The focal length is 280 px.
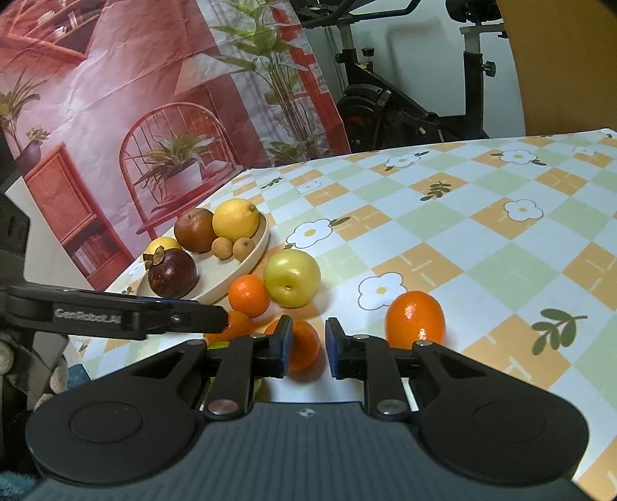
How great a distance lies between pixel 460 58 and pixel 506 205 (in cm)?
108.6

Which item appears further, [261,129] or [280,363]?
[261,129]

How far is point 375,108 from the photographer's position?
106.7cm

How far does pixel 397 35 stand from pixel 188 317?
1463 mm

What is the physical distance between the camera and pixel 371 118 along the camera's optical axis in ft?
3.726

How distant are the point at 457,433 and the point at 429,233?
226mm

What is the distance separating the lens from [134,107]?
75.5cm

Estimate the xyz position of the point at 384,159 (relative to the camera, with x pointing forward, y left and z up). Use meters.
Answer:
(0.443, -0.129, 0.155)

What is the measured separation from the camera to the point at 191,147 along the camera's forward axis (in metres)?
0.915

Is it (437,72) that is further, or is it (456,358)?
(437,72)

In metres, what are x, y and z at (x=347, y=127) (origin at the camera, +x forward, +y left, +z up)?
(1.293, -0.200, 0.610)

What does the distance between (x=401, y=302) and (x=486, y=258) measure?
0.319 ft

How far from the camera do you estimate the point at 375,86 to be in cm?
104.0

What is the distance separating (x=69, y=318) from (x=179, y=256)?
8.00 inches

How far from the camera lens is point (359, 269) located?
24.5 cm

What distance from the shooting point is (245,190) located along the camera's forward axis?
57.7 centimetres

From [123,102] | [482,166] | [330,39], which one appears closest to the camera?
[482,166]

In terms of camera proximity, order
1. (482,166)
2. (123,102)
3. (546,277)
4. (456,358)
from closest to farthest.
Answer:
(456,358) → (546,277) → (482,166) → (123,102)

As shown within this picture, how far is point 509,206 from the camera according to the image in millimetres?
227

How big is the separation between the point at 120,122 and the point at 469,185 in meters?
1.002

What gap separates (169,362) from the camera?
0.078 meters

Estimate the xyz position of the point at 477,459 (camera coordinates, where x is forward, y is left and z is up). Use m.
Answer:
(0.035, -0.031, -0.037)

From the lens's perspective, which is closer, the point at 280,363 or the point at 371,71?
the point at 280,363
